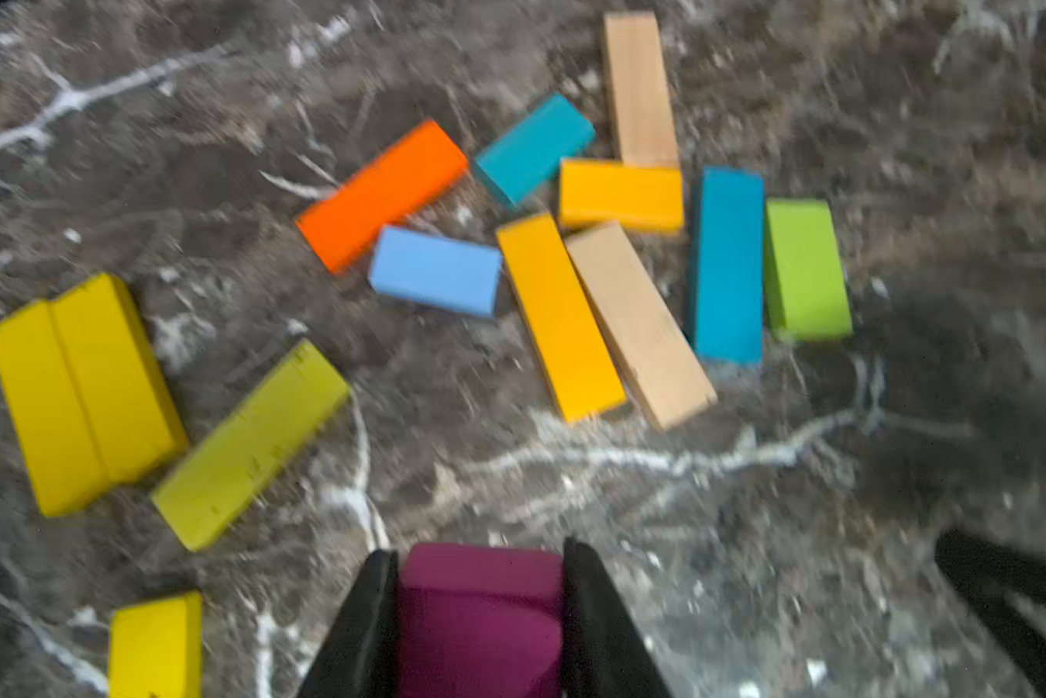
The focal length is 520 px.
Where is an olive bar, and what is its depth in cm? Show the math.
Pixel: (252, 441)
Edges: (224, 420), (278, 475)
Apparent span = √((278 − 224)² + (475 − 420)²) = 77 px
True span ≈ 3.4 cm
Distance from the camera = focal length × true span ÷ apparent span = 520 × 3.4 ÷ 77 = 23.0 cm
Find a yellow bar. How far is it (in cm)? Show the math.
Pixel: (156, 668)
Edges: (108, 672), (201, 672)
Apparent span = 201 − 108 = 93 px
True span ≈ 3.5 cm
Distance from the camera = focal length × true span ÷ apparent span = 520 × 3.5 ÷ 93 = 19.6 cm
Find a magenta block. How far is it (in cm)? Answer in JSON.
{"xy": [477, 635], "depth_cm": 8.2}
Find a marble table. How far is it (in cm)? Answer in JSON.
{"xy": [784, 547], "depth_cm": 22.2}
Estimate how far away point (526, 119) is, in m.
0.277
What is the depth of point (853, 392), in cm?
24.2
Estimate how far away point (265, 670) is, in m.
0.215
